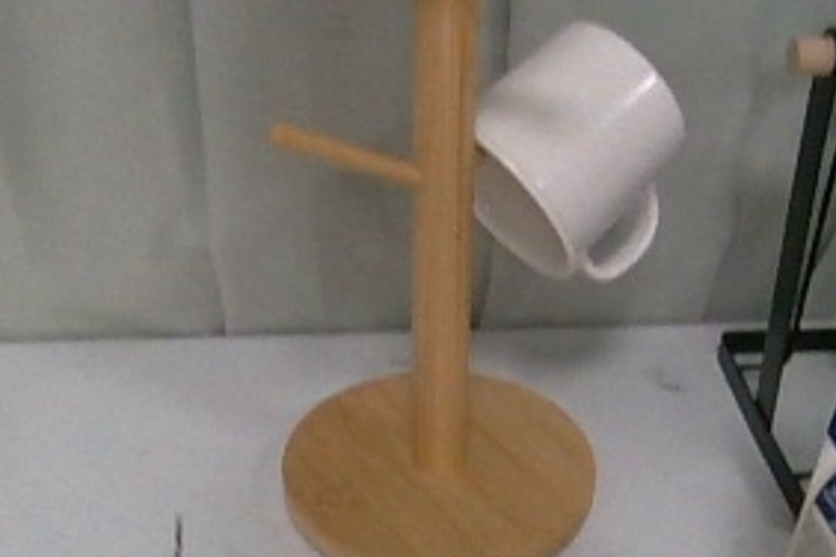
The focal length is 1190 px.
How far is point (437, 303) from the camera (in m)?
0.424
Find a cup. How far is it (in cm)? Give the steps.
Location: (576, 134)
Edges: (537, 272), (607, 30)
Size in pixels = sqrt((607 - 537)^2 + (272 - 30)^2) = 252 px
Actual size: about 9.2 cm
Depth = focal length * actual size / size in pixels = 1190 * 9.2 / 252 = 43.4 cm
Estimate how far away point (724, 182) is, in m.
0.526
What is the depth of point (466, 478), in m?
0.469
